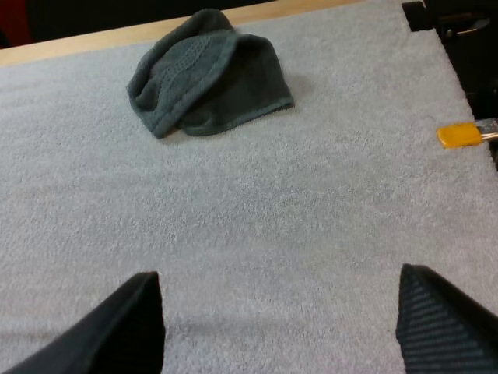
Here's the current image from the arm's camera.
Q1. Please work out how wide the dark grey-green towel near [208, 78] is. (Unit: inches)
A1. 6.9 in

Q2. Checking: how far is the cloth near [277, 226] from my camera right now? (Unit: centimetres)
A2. 43.1 cm or so.

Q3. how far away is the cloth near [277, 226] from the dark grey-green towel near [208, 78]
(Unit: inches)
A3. They're about 7.4 in apart.

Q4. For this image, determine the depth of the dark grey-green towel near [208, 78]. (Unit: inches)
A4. Its depth is about 20.1 in.

